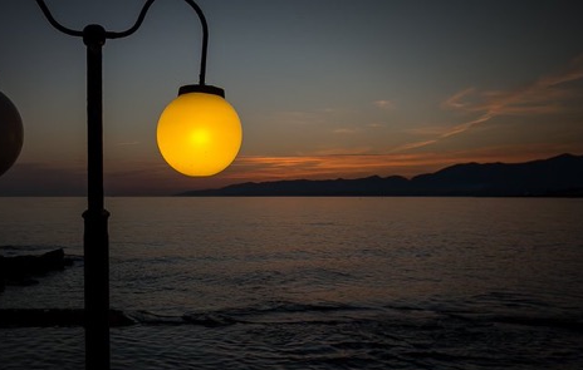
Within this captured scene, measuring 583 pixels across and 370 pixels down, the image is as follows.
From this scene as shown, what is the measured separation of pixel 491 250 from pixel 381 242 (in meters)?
13.6

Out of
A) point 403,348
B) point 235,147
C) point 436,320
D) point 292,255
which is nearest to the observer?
point 235,147

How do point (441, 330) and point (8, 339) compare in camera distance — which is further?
point (441, 330)

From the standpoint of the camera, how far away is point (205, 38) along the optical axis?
3811 millimetres

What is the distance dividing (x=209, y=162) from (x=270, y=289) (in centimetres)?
2958

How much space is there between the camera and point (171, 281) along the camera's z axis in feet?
111

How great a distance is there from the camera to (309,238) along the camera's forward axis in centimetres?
7211

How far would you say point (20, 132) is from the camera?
2.87 metres

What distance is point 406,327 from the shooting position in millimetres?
22513

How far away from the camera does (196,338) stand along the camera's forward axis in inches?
760

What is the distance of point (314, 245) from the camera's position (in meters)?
62.8

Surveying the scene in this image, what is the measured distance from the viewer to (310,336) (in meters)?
20.3

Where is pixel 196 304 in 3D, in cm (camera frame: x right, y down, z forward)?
(-516, 640, 2635)

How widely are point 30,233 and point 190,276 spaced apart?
4878cm

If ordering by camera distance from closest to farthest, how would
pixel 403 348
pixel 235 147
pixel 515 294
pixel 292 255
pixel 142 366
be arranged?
pixel 235 147
pixel 142 366
pixel 403 348
pixel 515 294
pixel 292 255

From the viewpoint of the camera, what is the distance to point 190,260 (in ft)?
150

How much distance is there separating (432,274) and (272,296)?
15.0m

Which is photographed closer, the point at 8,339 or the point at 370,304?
the point at 8,339

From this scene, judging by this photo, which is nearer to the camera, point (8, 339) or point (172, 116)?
point (172, 116)

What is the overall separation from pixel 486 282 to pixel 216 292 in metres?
18.0

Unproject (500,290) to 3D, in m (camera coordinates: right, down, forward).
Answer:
(12.47, 6.40, 32.34)

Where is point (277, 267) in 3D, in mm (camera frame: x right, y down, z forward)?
(-1390, 7005, 42495)

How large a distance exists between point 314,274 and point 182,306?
15635 mm
